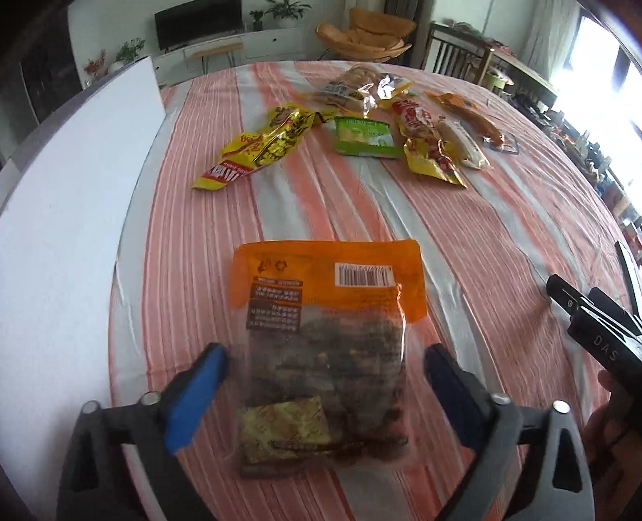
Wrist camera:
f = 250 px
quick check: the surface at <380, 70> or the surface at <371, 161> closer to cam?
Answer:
the surface at <371, 161>
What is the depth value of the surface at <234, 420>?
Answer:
3.7in
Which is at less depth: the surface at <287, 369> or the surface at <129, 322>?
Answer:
the surface at <287, 369>
